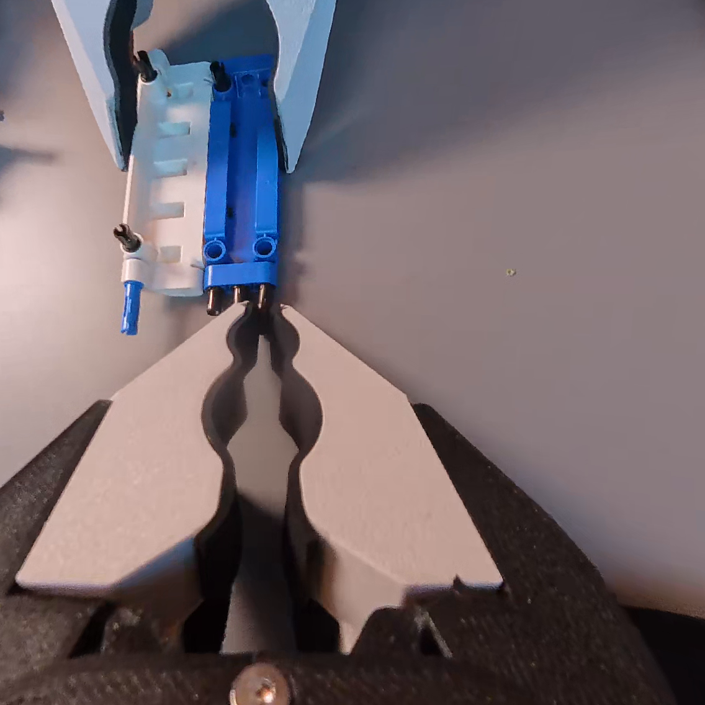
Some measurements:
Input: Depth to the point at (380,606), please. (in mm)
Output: 67mm
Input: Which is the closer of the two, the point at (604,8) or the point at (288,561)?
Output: the point at (288,561)
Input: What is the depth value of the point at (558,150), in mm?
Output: 173mm
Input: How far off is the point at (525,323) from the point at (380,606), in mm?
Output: 108mm
